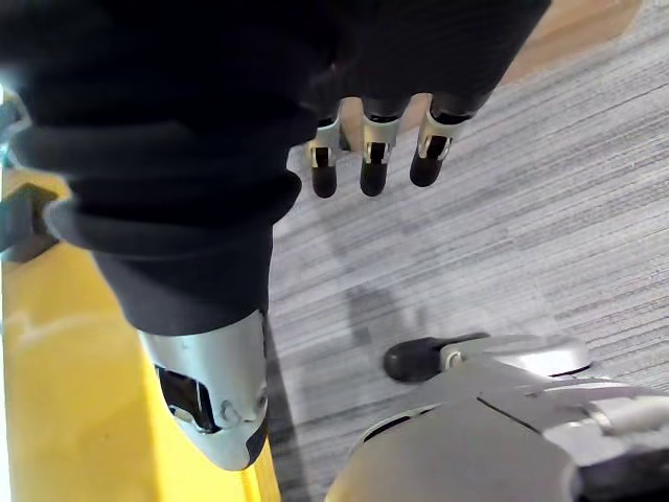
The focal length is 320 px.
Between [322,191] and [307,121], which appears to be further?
[322,191]

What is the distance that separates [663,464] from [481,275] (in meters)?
0.470

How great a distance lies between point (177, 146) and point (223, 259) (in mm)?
33

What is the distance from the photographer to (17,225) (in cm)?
52.8

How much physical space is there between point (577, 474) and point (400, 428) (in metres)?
0.070

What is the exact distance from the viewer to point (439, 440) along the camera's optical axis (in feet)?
0.448

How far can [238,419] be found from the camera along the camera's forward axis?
0.427ft

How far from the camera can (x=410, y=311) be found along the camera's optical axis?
0.578 meters

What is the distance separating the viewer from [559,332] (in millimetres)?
513

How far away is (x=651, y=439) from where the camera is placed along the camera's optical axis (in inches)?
4.91

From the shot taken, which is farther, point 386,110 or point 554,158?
point 554,158

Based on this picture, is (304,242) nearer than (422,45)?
No

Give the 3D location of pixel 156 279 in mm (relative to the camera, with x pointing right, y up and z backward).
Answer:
(-46, -4, -85)

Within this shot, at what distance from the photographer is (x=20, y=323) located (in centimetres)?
50.9

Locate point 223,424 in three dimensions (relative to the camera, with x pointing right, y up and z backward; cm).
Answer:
(-4.2, -6.4, -12.8)

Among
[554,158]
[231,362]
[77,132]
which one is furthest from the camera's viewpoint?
[554,158]

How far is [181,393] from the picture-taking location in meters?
0.118

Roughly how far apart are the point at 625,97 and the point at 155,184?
0.800 meters

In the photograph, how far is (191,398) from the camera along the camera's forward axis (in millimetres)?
120

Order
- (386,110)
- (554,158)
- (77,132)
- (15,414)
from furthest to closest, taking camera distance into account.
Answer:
(554,158) → (15,414) → (386,110) → (77,132)

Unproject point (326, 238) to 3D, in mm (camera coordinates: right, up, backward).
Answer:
(-1, 52, -649)

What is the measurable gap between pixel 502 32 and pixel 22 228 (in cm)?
70.8

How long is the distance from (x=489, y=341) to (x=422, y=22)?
54.8cm
